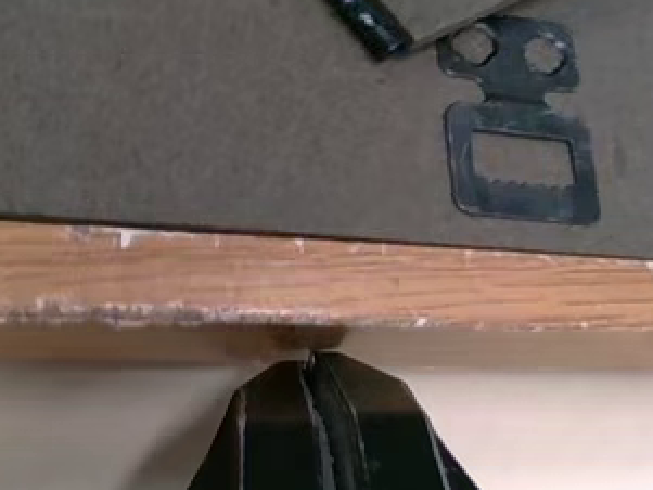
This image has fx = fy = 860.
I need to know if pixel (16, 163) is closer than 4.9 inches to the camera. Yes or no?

yes

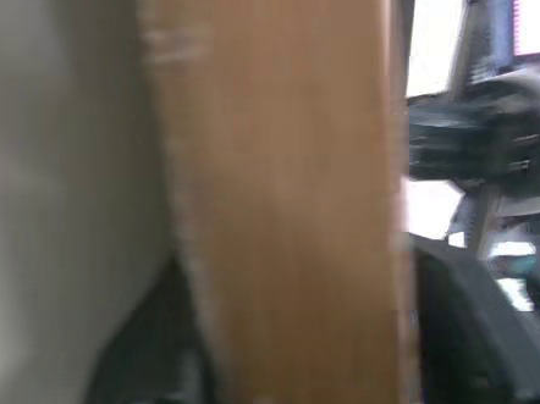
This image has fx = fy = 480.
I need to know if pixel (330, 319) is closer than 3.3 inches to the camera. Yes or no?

yes

